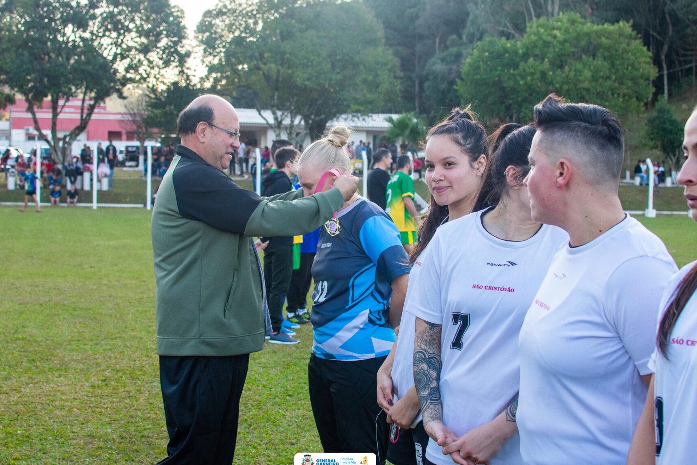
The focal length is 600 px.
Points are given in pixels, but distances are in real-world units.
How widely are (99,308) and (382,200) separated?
529 centimetres

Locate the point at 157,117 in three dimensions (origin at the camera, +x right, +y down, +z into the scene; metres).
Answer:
(-11.21, -6.77, 35.14)

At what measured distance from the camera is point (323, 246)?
10.9 feet

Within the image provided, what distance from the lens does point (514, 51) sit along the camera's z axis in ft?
123

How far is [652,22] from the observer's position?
47.5 metres

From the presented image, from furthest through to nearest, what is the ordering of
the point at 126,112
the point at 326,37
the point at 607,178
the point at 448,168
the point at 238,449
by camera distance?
the point at 126,112
the point at 326,37
the point at 238,449
the point at 448,168
the point at 607,178

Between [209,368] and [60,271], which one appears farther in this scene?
[60,271]

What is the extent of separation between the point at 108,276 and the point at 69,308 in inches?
96.0

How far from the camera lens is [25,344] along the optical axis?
6536mm

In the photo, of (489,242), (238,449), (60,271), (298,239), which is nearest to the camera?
(489,242)

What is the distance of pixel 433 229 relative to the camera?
3.00m

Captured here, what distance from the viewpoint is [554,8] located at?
43.9 metres

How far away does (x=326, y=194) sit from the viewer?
312cm

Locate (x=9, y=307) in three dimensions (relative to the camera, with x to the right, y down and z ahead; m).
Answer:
(-4.66, 1.03, 8.21)

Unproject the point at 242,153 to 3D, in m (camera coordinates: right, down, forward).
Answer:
(-7.01, -5.20, 39.58)

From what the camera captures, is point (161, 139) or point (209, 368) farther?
point (161, 139)

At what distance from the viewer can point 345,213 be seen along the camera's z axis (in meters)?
3.26

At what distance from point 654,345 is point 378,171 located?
932cm

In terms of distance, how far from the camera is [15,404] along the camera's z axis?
4.94 meters

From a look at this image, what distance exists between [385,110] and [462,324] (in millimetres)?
62811

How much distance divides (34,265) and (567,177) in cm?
1178

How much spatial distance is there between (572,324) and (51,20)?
3374cm
